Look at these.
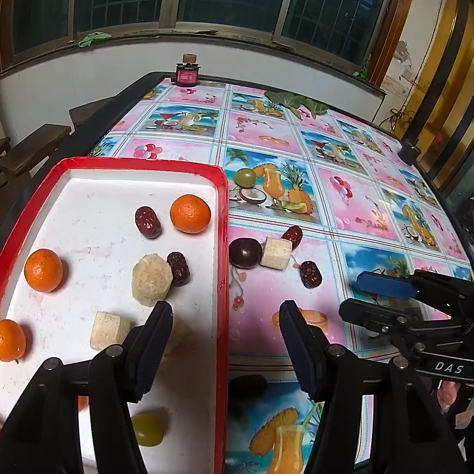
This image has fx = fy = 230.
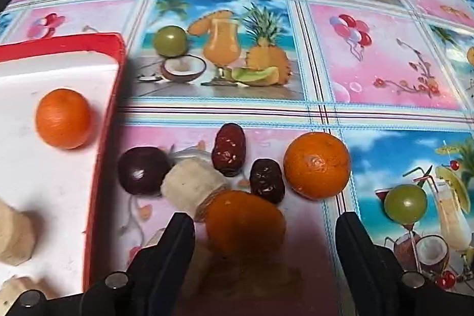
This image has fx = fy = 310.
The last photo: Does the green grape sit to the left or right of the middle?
right
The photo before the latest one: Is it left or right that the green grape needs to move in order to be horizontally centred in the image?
right
